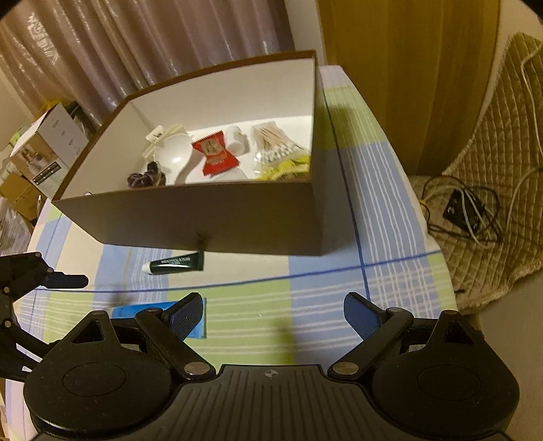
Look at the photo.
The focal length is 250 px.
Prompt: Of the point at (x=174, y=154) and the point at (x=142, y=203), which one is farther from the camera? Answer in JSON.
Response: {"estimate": "point at (x=174, y=154)"}

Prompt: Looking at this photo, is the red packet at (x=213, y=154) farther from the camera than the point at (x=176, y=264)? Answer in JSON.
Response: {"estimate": true}

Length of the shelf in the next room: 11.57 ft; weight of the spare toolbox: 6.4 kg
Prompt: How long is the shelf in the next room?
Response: 11.57 ft

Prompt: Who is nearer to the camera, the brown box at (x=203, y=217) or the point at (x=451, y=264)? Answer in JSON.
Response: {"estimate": "brown box at (x=203, y=217)"}

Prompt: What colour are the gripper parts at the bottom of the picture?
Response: They are black.

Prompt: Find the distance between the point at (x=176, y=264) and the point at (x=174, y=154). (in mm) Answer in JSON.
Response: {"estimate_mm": 187}

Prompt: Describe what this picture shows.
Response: An open box holding assorted small items sits on a patterned tabletop, with two smaller items in front of it and black gripper parts along the bottom of the view.

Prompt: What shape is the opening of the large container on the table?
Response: Roughly rectangular

